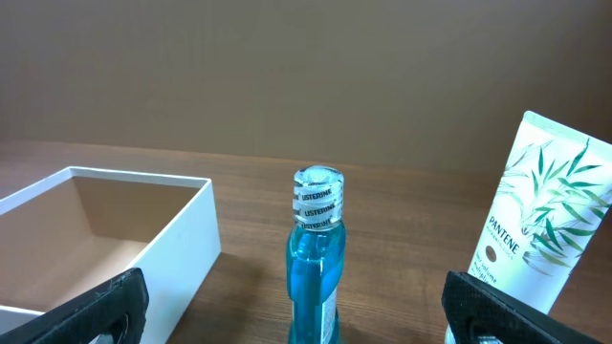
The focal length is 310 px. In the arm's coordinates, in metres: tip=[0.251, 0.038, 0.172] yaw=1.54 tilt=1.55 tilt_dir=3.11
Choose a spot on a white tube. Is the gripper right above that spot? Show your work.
White tube: pixel (553, 196)
Spot straight below the gripper: below the image
Error right in the image ≈ 0.137 m
Error up in the image ≈ 0.075 m
Image right, in the arm's axes = (cos(yaw), sin(yaw)) = (cos(1.54), sin(1.54)) = (0.031, 1.000)
Image up, in the arm's axes = (-sin(yaw), cos(yaw)) = (-1.000, 0.031)
Move = error right × image right + error up × image up = 0.137 × (0.031, 1.000) + 0.075 × (-1.000, 0.031) = (-0.071, 0.139) m
Goal = tip + move = (0.251, 0.038) + (-0.071, 0.139) = (0.180, 0.177) m
Distance to move = √((-0.071)² + 0.139²) = 0.156 m
Lined up (within 0.02 m)? 0.156 ≥ 0.02, so no
